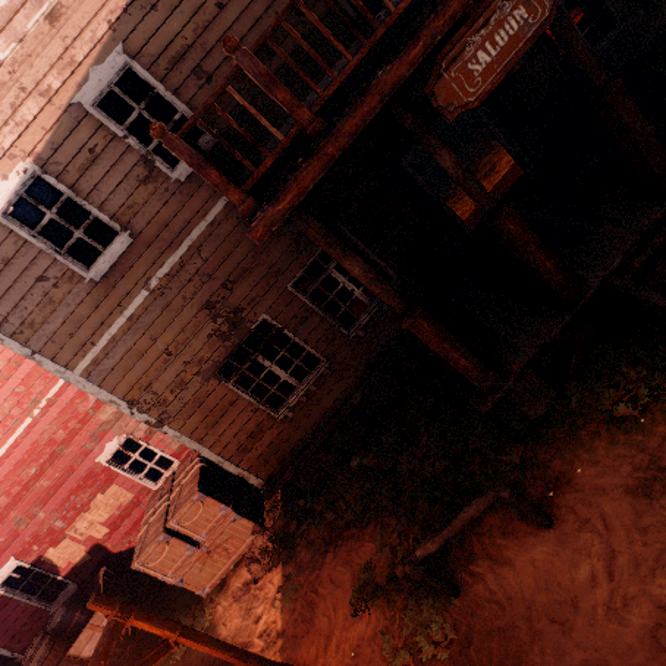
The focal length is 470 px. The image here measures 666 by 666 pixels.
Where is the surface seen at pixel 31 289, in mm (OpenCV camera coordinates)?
(-4453, -701, 7412)

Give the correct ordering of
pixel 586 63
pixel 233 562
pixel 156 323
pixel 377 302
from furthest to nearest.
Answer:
pixel 233 562
pixel 377 302
pixel 156 323
pixel 586 63

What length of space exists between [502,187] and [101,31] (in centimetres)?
741

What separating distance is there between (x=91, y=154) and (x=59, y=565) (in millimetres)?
10352

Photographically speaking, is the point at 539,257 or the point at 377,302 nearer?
the point at 539,257

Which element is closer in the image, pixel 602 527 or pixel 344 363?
pixel 602 527

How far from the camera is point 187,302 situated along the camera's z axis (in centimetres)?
789

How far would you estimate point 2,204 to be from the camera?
6889mm

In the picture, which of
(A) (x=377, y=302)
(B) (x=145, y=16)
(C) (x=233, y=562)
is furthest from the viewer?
(C) (x=233, y=562)

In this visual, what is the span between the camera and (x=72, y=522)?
40.0ft

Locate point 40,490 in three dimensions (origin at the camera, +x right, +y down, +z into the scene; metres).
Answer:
(-6.61, 3.51, 11.74)

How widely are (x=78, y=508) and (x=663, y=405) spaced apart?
12.4 m

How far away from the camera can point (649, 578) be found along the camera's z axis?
4.56 meters

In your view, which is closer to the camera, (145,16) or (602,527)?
(602,527)

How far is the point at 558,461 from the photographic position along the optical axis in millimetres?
6018

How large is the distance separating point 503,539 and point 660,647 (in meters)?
1.98

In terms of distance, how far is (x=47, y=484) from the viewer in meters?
11.7

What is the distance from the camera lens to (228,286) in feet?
26.0

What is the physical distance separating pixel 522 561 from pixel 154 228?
22.5 feet

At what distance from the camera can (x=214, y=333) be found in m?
8.18

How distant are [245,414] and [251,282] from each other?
2467 millimetres

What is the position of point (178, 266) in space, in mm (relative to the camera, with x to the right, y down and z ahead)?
(-2423, -1110, 7655)

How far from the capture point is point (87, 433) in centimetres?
1146
